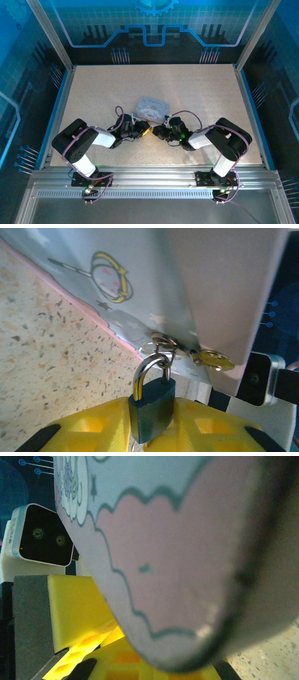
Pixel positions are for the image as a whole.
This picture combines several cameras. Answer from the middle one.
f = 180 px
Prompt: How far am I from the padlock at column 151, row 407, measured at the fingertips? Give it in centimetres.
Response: 1.1

